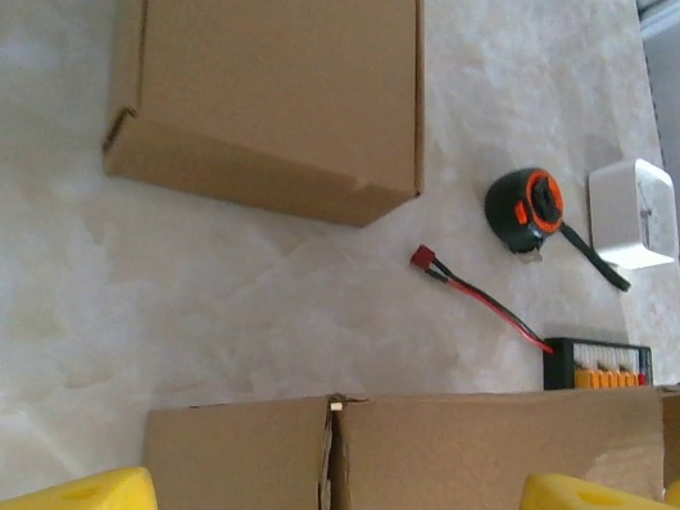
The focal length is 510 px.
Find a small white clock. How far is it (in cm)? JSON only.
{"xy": [631, 191], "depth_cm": 43.3}
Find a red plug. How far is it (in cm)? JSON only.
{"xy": [424, 256], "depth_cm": 32.5}
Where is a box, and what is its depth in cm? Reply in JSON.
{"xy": [281, 105], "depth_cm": 22.5}
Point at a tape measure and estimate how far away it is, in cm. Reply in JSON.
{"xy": [524, 201], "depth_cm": 35.1}
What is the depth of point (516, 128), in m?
0.41
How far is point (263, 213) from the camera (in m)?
0.27
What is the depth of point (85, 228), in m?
0.22
